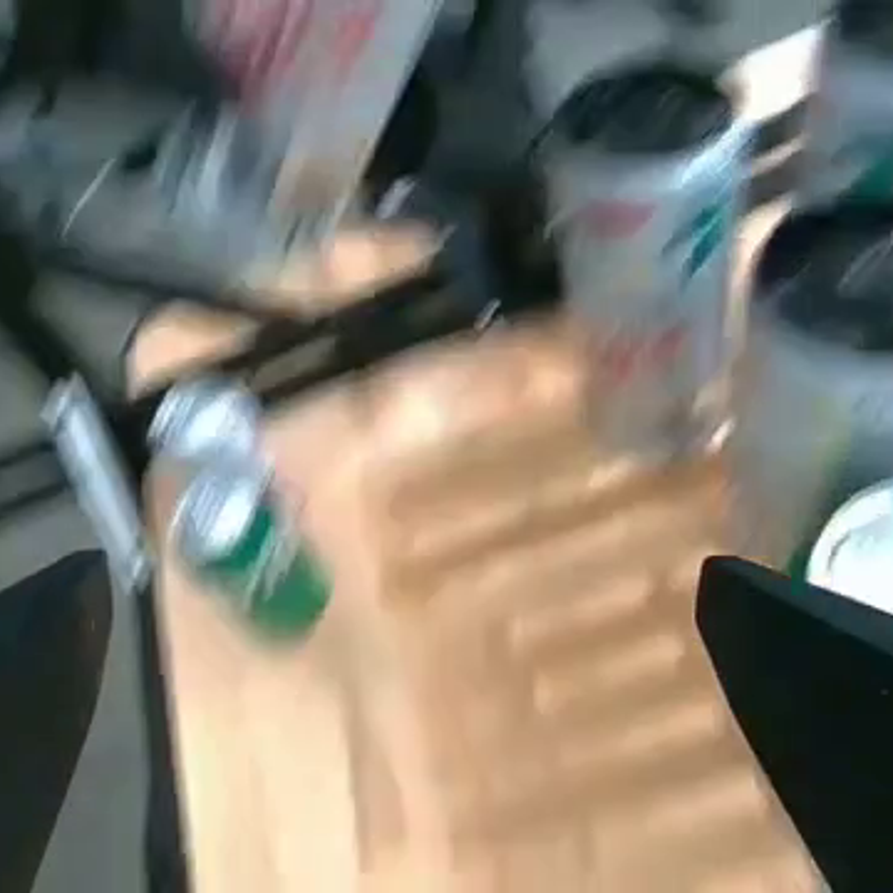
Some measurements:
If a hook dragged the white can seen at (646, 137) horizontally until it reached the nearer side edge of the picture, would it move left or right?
Right.
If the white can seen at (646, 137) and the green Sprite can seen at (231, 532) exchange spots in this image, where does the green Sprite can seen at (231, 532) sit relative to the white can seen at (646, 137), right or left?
Right.
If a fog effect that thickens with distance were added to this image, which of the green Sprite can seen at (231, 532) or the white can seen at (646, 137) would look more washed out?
The green Sprite can.
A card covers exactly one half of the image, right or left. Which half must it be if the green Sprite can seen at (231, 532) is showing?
Right.
